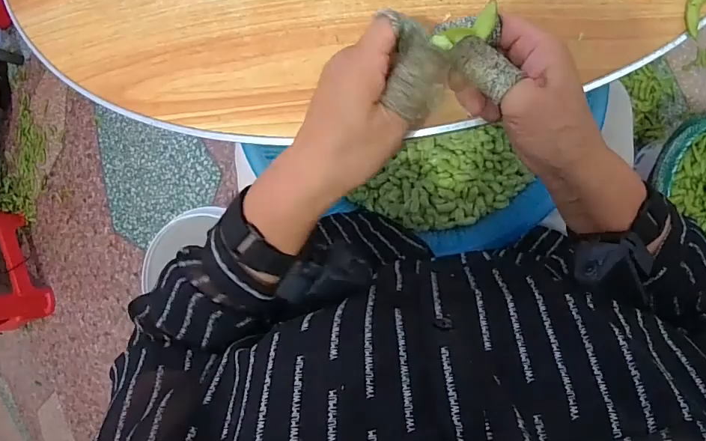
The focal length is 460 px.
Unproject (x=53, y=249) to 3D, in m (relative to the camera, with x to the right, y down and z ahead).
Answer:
(-1.041, 0.151, 1.350)

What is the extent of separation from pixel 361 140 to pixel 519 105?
8.5cm

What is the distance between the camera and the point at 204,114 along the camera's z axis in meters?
0.350

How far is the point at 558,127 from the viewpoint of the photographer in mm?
219

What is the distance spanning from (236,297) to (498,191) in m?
0.329

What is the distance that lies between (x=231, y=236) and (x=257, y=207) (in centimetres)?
3.1

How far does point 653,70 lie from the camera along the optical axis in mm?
911

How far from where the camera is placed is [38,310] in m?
1.376

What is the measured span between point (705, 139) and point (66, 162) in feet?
5.688

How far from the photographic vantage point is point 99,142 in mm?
1251

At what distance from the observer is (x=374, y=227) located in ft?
1.593

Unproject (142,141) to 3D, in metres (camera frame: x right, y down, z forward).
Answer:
(-0.609, -0.202, 1.210)

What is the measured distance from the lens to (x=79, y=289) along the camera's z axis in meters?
1.337

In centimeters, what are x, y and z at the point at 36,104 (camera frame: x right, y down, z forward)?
(-114.8, -34.4, 132.3)

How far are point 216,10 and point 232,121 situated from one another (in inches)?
3.80

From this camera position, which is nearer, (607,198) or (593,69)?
(607,198)

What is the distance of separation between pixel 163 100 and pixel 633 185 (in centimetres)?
36.1

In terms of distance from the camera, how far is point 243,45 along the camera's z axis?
13.30 inches

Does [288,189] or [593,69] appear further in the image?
[593,69]

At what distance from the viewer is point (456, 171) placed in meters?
0.513
